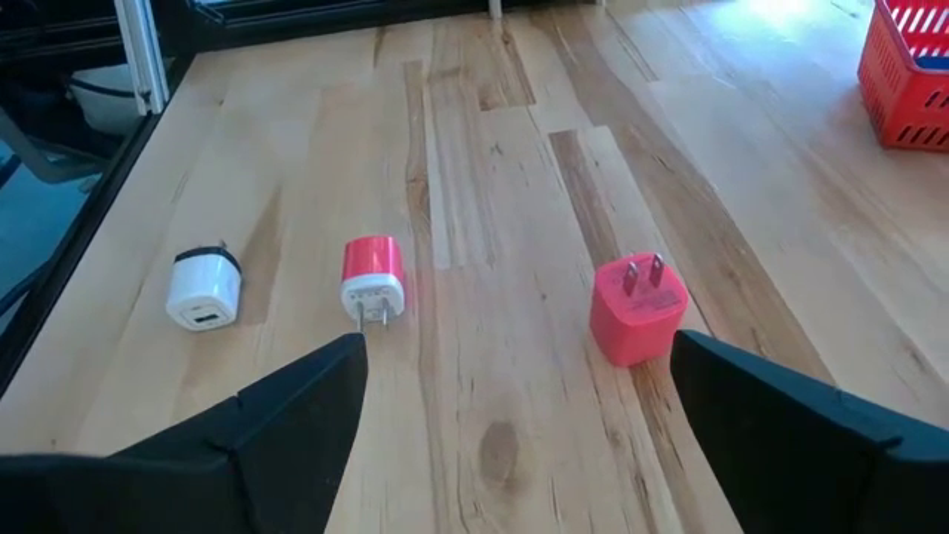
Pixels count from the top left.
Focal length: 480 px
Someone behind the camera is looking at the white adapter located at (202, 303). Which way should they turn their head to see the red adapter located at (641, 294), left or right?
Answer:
Right.
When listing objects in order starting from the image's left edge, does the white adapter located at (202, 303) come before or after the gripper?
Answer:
Before.
